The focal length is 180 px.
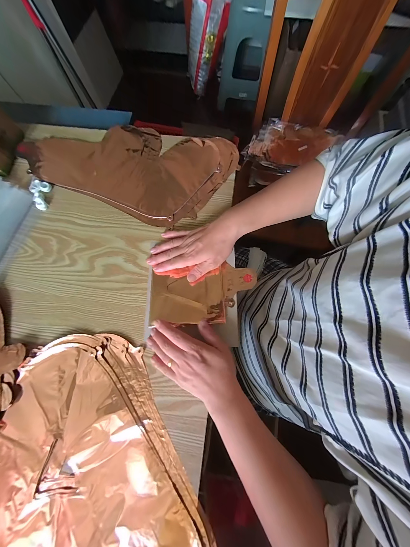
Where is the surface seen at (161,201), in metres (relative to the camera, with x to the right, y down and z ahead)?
(-0.091, -0.152, 0.383)

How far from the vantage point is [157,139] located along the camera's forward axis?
43.2cm

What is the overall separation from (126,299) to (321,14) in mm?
1038

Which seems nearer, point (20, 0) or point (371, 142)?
point (371, 142)

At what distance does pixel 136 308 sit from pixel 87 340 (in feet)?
0.319

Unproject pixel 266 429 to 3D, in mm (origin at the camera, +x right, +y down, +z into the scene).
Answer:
(86, 218, 255)

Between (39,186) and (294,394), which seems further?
(39,186)

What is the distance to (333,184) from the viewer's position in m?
0.264

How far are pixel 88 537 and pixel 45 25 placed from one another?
148.4 cm

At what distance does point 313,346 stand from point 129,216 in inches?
15.56

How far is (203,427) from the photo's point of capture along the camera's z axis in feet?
0.937

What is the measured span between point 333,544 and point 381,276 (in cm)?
26.3

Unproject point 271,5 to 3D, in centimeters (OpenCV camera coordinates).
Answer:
(40.5, -163.1, 111.0)

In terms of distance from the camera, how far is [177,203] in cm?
38.2

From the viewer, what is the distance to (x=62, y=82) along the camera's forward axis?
33.76 inches

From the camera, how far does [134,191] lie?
1.286 ft

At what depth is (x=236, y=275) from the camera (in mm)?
338

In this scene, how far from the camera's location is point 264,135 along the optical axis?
2.473 ft

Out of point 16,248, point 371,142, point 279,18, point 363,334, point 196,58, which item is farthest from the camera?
point 196,58

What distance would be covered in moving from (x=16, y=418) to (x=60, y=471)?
0.109 meters

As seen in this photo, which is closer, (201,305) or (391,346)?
(391,346)

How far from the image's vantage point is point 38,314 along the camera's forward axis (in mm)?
339

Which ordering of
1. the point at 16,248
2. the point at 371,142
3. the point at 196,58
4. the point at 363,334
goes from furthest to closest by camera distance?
the point at 196,58 > the point at 16,248 > the point at 371,142 > the point at 363,334
